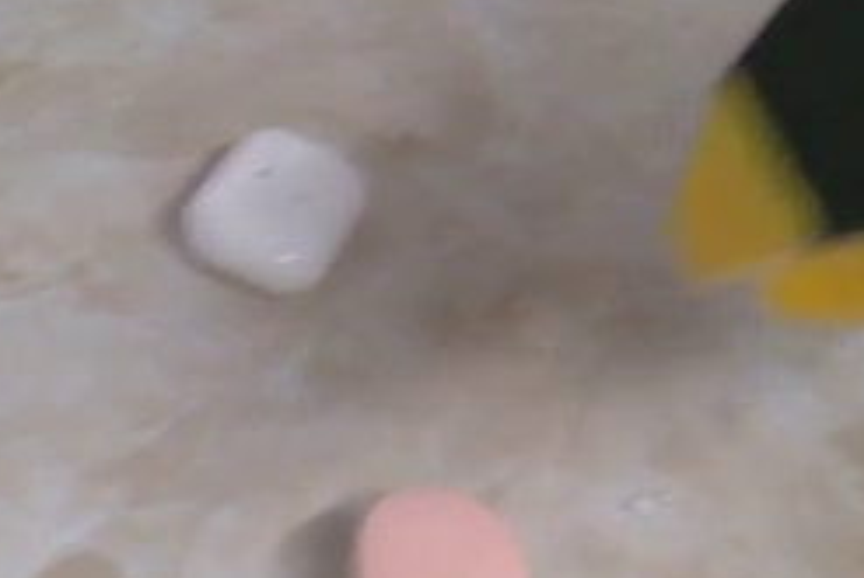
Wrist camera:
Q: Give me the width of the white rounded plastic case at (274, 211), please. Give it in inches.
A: Somewhere near 1.9 in.
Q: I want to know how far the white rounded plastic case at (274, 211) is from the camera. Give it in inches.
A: 15.5 in or so.
